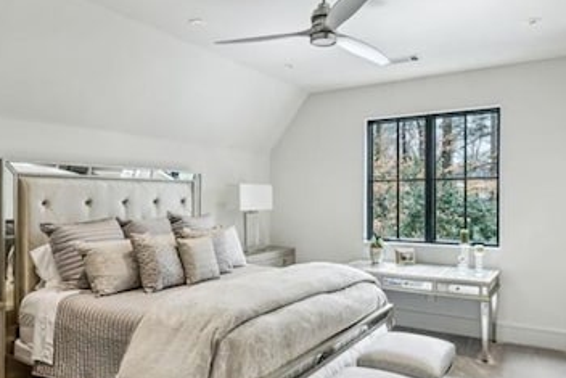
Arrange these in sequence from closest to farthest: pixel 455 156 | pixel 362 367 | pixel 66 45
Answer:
pixel 362 367, pixel 66 45, pixel 455 156

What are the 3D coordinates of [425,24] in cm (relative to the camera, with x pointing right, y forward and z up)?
(110, 359, 127)

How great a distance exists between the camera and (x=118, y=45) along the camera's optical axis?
361cm

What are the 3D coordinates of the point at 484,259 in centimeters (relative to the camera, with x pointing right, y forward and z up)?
(208, 474, -73)

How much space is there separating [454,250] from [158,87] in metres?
3.44

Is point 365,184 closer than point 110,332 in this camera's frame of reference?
No

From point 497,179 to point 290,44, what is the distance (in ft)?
8.36

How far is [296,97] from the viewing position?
575 centimetres

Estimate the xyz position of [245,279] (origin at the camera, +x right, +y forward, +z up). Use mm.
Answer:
(-255, 3101, -607)

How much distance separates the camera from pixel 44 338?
287 centimetres

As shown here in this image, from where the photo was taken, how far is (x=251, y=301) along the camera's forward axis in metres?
2.52

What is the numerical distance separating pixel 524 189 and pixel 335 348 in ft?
9.57

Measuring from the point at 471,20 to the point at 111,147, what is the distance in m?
3.26

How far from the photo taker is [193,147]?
5205mm

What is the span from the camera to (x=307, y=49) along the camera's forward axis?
417 cm

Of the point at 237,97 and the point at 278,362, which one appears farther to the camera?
the point at 237,97

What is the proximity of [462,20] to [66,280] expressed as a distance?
3.44 meters

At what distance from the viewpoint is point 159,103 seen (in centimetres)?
441

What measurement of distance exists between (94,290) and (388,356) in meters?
1.90

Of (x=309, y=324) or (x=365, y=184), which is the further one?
(x=365, y=184)

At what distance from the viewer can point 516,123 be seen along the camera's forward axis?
4.61 meters

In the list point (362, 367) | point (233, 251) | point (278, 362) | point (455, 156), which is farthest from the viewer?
point (455, 156)

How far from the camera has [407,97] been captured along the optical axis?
17.1 feet
